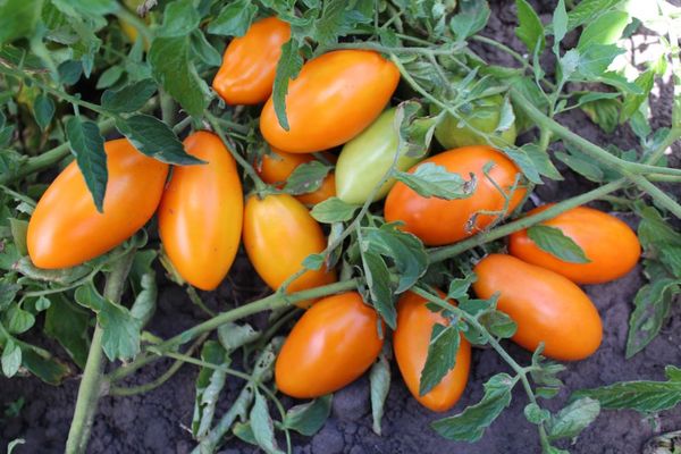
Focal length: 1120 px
<question>I need the length of the elongated plum tomato located at (202, 213). Tell me briefly.</question>
<answer>The length of the elongated plum tomato located at (202, 213) is about 8.5 cm.</answer>
<question>I'm about to grab the tomato cluster. How wide is it? Tell me briefly.</question>
<answer>The breadth of the tomato cluster is about 19.2 cm.</answer>
<question>Teleop here, how wide is the green tomato located at (370, 161) so I can set the jaws? Tell me briefly.</question>
<answer>The real-world width of the green tomato located at (370, 161) is close to 3.4 cm.</answer>
<question>The elongated plum tomato located at (202, 213) width? Tell me briefly.</question>
<answer>The physical width of the elongated plum tomato located at (202, 213) comes out to 4.6 cm.</answer>
